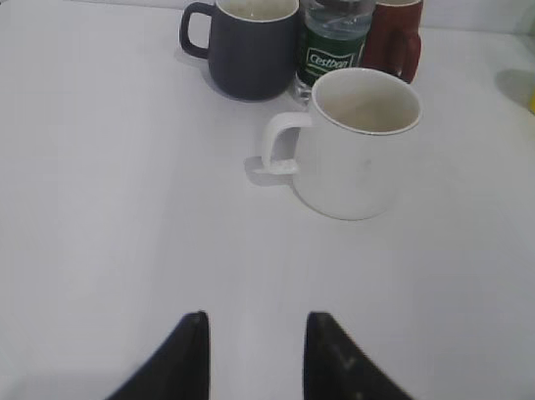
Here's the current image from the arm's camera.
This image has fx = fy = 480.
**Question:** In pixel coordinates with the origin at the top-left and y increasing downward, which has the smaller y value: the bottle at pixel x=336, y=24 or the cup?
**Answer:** The bottle

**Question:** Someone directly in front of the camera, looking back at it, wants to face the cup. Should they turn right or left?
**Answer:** Left

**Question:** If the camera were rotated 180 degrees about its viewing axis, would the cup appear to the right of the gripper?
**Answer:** No

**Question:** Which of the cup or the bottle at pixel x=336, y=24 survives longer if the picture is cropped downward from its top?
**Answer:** The cup

